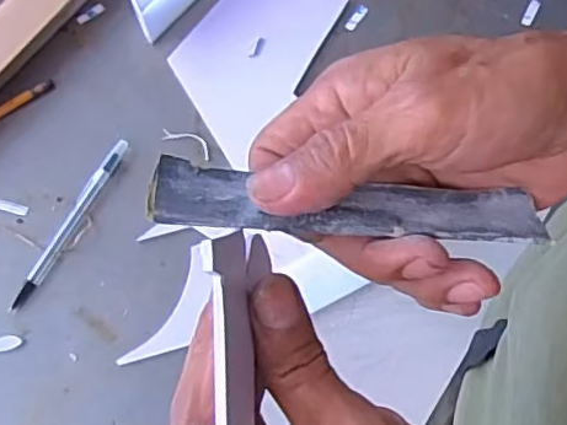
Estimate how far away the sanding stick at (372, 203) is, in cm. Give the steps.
Opposite edges: (148, 191), (544, 226)
Actual size across the view ≈ 14.0 cm
Size in the image = sqrt((544 - 148)^2 + (226 - 191)^2) = 398 px
Focal length ≈ 690 px
Depth = focal length * actual size / size in the image = 690 * 14.0 / 398 = 24.3 cm
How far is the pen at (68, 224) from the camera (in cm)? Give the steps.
Opposite edges: (127, 140), (17, 309)
Actual size across the view ≈ 15.3 cm
Size in the image = sqrt((127 - 17)^2 + (309 - 140)^2) = 202 px
Depth = focal length * actual size / size in the image = 690 * 15.3 / 202 = 52.3 cm
